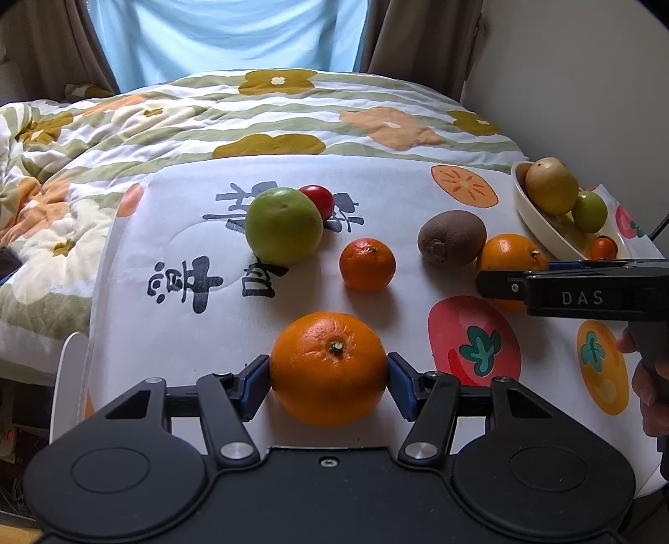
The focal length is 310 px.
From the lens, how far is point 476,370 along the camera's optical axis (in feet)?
0.607

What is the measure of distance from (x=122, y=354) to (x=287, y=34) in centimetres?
153.3

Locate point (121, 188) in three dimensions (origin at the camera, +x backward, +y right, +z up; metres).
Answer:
(-0.548, -0.458, 0.225)

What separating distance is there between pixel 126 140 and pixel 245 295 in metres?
0.781

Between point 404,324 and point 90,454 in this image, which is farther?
point 404,324

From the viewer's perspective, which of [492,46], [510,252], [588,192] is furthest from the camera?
[492,46]

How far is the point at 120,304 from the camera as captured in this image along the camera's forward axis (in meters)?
0.178

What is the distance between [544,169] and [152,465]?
1.346ft

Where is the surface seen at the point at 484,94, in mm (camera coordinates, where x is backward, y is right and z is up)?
(-1088, 710, 899)

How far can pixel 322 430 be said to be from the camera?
15.5 cm

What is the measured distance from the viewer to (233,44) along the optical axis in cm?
104.9

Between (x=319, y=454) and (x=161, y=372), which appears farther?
(x=161, y=372)

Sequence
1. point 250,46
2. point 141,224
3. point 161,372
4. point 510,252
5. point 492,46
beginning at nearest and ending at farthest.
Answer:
point 161,372 → point 510,252 → point 141,224 → point 492,46 → point 250,46

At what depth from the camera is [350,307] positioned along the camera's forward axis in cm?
20.3

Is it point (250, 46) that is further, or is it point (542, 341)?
point (250, 46)

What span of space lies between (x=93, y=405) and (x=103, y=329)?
5.2 centimetres

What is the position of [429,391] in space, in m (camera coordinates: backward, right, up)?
(-0.101, 0.035, -0.035)

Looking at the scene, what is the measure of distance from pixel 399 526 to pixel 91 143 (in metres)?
1.026

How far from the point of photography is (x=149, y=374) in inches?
6.17

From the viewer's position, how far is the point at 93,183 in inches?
21.79

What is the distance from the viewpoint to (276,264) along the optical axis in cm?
20.5

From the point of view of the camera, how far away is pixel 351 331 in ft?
0.441

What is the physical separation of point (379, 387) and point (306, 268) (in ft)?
0.367
